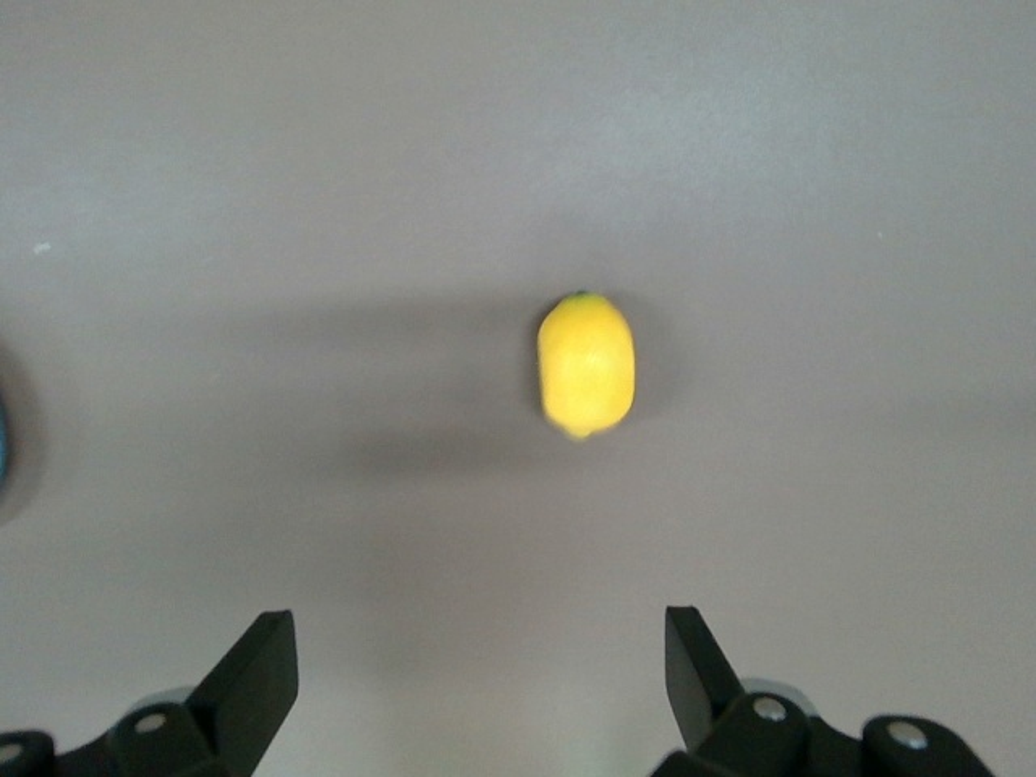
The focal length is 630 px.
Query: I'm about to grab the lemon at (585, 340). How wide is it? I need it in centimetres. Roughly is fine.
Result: I'd say 6 cm.
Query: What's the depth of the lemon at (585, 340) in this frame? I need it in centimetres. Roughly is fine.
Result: 38 cm from the camera.
